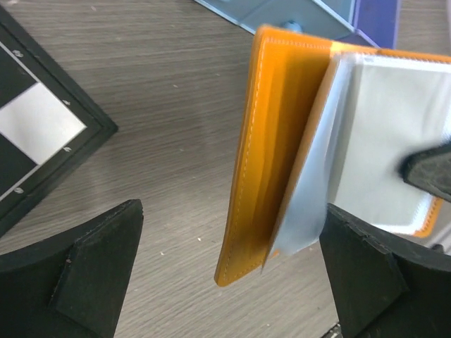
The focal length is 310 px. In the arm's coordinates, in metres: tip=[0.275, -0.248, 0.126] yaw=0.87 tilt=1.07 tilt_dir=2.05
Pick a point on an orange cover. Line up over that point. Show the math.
Orange cover: pixel (290, 55)
Where the gripper would land: (227, 207)
Offset right in the image ~ 0.001 m
Offset up in the image ~ 0.061 m
Image right, in the arm's axes = (cos(yaw), sin(yaw)) = (cos(0.87), sin(0.87)) = (0.645, 0.764)
Image up, in the arm's axes = (-sin(yaw), cos(yaw)) = (-0.764, 0.645)
Move = offset right * image right + offset up * image up = 0.001 * (0.645, 0.764) + 0.061 * (-0.764, 0.645) = (-0.046, 0.040) m
New position = tip + move = (0.275, -0.248) + (-0.046, 0.040) = (0.229, -0.208) m
Length of the move = sqrt((-0.046)**2 + 0.040**2) = 0.061 m
Lined up before moving (within 0.02 m)? 0.061 >= 0.02, so no
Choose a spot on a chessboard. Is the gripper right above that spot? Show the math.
Chessboard: pixel (23, 126)
Where the gripper would land: (227, 207)
Offset right in the image ~ -0.084 m
Offset up in the image ~ 0.045 m
Image right, in the arm's axes = (cos(yaw), sin(yaw)) = (cos(0.87), sin(0.87)) = (0.645, 0.764)
Image up, in the arm's axes = (-sin(yaw), cos(yaw)) = (-0.764, 0.645)
Move = offset right * image right + offset up * image up = -0.084 * (0.645, 0.764) + 0.045 * (-0.764, 0.645) = (-0.089, -0.035) m
New position = tip + move = (0.275, -0.248) + (-0.089, -0.035) = (0.186, -0.283) m
Length of the move = sqrt((-0.089)**2 + (-0.035)**2) = 0.096 m
Lined up (within 0.02 m)? 0.096 >= 0.02, so no
